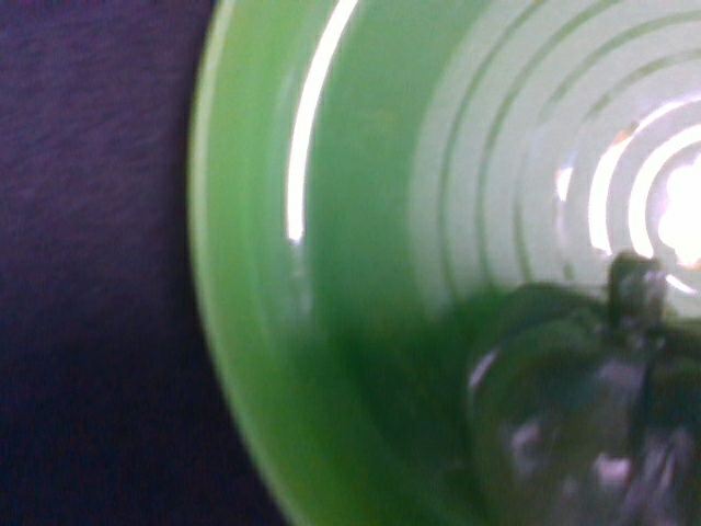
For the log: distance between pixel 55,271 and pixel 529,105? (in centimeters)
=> 9.4
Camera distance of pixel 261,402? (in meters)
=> 0.112
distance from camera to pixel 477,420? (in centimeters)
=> 10.1
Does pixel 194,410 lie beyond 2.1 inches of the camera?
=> yes
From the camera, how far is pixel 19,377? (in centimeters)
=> 12.8
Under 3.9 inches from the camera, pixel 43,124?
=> no
